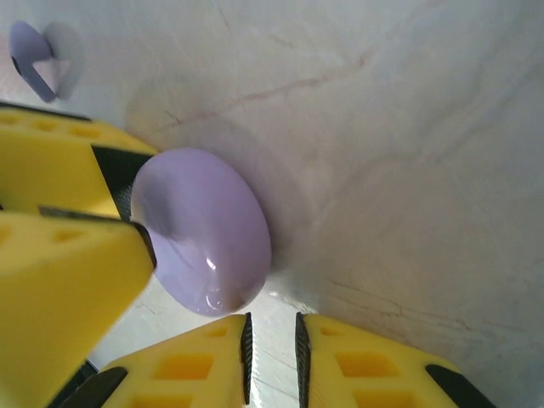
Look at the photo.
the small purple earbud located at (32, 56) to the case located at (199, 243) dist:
0.118 metres
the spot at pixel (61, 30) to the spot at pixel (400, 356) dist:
0.158 metres
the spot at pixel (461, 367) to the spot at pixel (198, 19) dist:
0.099 metres
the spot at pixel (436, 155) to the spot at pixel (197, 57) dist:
0.063 metres
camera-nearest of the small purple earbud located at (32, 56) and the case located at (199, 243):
the case
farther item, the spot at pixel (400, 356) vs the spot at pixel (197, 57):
the spot at pixel (197, 57)
